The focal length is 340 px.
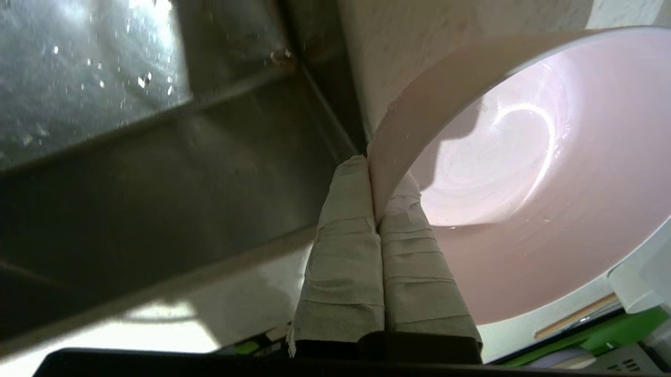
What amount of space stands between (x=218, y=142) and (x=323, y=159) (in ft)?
0.380

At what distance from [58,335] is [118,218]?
0.329 feet

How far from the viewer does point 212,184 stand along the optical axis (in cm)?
30.6

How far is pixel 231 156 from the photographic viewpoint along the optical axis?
32.0 centimetres

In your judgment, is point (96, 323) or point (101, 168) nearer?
point (96, 323)

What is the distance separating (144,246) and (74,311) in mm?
68

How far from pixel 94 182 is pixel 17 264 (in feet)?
0.304

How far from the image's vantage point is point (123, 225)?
0.300 meters

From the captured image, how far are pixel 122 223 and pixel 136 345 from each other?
106mm

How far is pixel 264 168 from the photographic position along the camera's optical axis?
11.93 inches

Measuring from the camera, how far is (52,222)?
1.041ft

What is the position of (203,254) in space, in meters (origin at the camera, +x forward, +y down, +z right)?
(0.265, 0.051, -0.105)

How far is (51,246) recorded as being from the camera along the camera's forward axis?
0.990 feet

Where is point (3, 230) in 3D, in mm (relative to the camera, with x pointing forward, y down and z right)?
(321, 40, -321)

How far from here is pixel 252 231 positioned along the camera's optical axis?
0.266 m

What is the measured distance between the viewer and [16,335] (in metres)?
0.257

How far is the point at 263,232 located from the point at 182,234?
74mm

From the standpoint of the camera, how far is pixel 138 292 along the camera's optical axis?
0.255m

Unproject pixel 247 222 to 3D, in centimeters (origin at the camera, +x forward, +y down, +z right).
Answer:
(27.4, 2.6, -7.3)
